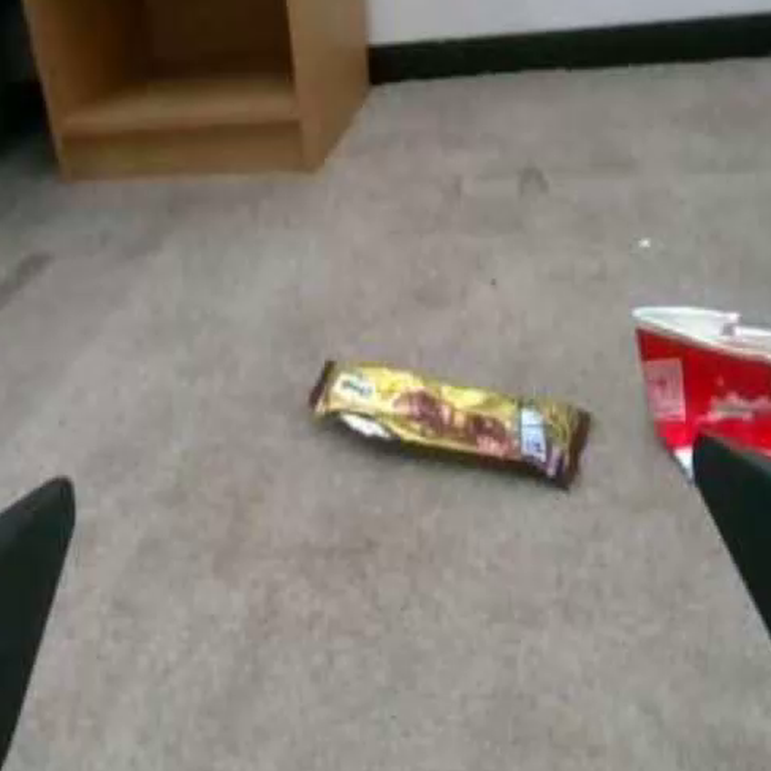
> Measure the gold-brown snack wrapper for me, longest side. Report lengths in inches.
About 7.9 inches.
> Guess how far the gold-brown snack wrapper is from the lens. Report lengths in inches.
About 21.6 inches.
